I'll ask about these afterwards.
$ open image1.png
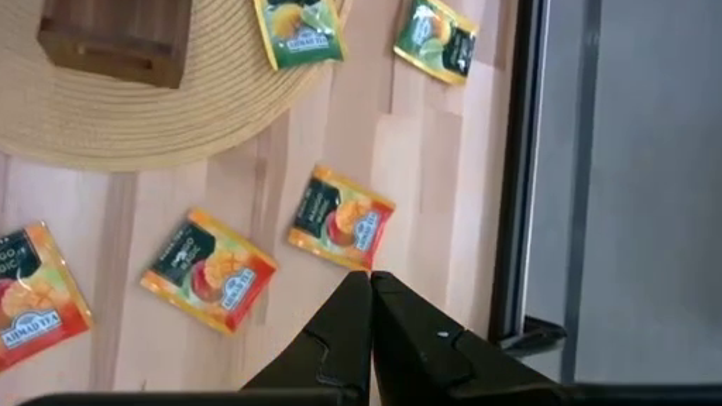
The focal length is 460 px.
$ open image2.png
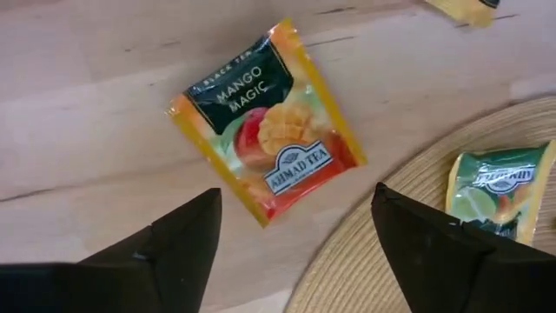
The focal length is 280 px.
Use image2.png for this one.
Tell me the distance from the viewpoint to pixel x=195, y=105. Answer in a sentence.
The distance from the camera to pixel x=195, y=105 is 4.9 inches.
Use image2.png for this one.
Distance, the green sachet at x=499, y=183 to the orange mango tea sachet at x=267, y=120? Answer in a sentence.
Taking depth into account, the green sachet at x=499, y=183 and the orange mango tea sachet at x=267, y=120 are 5.5 inches apart.
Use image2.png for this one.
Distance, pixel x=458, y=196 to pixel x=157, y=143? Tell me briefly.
Straight-line distance, pixel x=458, y=196 to pixel x=157, y=143: 6.5 inches.
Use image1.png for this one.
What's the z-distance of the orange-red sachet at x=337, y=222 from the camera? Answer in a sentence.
The orange-red sachet at x=337, y=222 has a depth from the camera of 14.4 inches.
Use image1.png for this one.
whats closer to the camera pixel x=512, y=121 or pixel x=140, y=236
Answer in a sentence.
The nearer to the camera, of pixel x=512, y=121 and pixel x=140, y=236, is pixel x=140, y=236.
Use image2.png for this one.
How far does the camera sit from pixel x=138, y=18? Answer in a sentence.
The range from the camera to pixel x=138, y=18 is 4.5 inches.
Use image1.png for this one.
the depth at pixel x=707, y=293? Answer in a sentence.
Pixel x=707, y=293 is at a depth of 82.3 inches.
